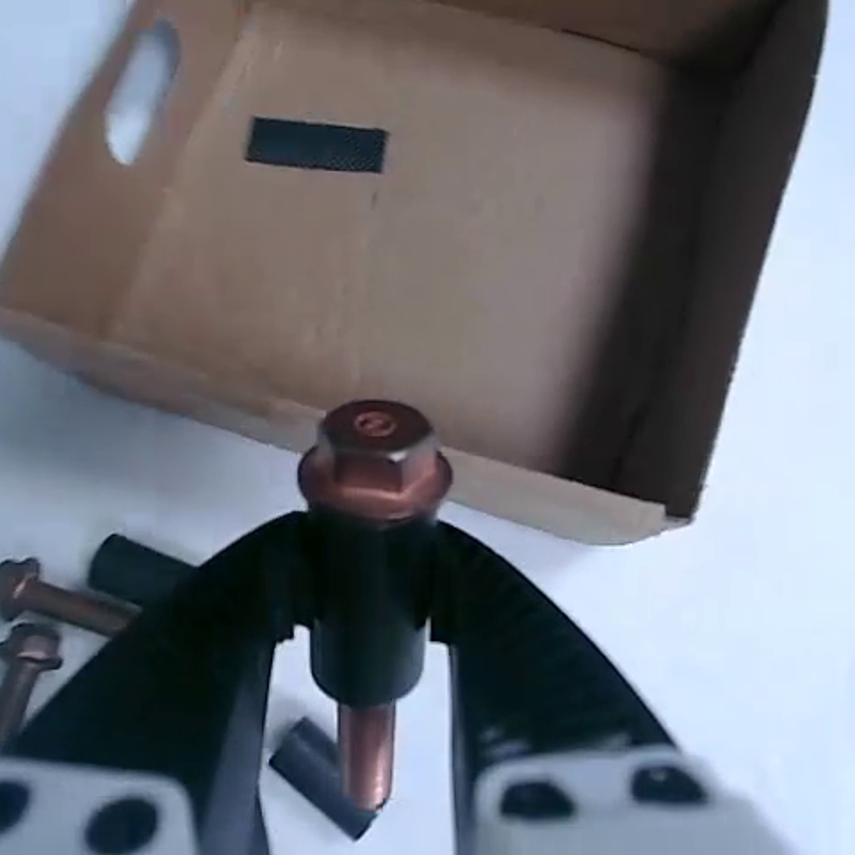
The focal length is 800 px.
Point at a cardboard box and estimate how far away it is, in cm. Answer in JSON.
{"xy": [401, 268], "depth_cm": 27.7}
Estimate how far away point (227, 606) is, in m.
0.11
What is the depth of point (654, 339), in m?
0.27
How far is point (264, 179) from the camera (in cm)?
28.7
